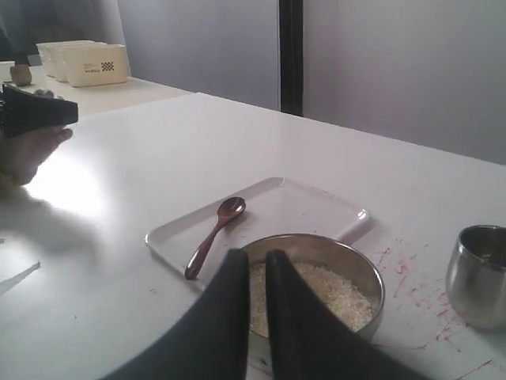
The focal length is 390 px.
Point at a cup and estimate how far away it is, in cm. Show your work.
Location: (477, 268)
Opposite edges: (475, 226), (475, 328)
Apparent span = 328 − 226 = 102 px
Actual span ≈ 9.5 cm
Distance from the camera = focal length × actual span / apparent span = 390 × 9.5 / 102 = 36.3 cm
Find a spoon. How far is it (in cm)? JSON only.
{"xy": [232, 206], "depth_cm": 57.6}
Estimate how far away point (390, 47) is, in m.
1.091
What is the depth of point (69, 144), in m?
0.915
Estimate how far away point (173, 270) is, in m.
0.463
